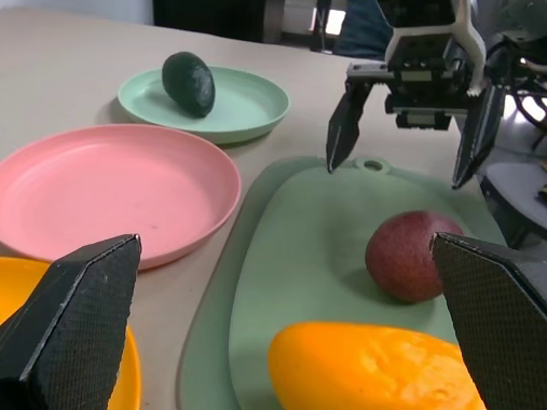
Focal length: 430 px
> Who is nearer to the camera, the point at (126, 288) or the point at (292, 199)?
point at (126, 288)
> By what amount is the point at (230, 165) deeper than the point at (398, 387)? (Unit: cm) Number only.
19.3
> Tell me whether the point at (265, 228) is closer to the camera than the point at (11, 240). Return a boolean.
false
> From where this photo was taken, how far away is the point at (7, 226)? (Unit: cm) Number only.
27.9
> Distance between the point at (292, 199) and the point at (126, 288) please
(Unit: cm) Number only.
26.9
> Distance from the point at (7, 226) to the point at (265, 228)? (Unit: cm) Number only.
18.1
